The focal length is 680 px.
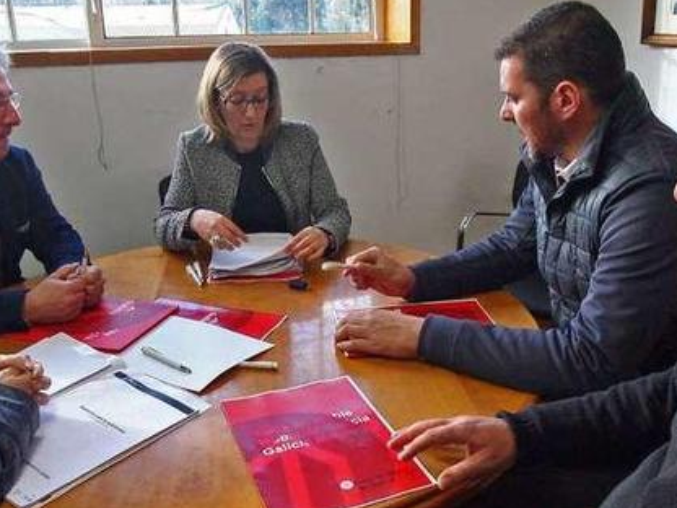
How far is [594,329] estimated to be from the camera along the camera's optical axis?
113 cm

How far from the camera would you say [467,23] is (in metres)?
2.96

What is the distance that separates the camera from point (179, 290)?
1.53 m

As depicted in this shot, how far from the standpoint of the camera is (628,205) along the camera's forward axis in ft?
3.80

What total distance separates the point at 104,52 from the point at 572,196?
171 centimetres

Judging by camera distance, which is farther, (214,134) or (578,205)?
(214,134)

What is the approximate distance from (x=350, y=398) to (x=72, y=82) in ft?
5.87

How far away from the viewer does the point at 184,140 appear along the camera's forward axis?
2073 mm

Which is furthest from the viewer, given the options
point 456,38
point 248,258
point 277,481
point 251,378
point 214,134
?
point 456,38

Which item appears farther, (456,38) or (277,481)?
(456,38)

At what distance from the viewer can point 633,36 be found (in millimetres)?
2670

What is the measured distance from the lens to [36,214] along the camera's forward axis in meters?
1.77

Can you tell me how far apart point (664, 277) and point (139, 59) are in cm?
190

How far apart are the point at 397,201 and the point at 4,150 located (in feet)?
6.02

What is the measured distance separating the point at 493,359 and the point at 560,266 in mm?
347

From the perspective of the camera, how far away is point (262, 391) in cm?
105

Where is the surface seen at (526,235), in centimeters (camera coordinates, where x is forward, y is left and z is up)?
(163, -42, 4)

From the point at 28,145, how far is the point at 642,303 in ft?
6.51

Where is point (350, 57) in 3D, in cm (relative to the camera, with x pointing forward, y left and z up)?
(276, -3, 76)

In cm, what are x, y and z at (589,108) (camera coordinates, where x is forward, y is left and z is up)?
(128, -43, 25)

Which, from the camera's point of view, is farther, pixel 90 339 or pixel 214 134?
pixel 214 134

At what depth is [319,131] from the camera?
9.16 ft

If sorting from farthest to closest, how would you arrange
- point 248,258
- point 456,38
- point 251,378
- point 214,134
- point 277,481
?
point 456,38 → point 214,134 → point 248,258 → point 251,378 → point 277,481
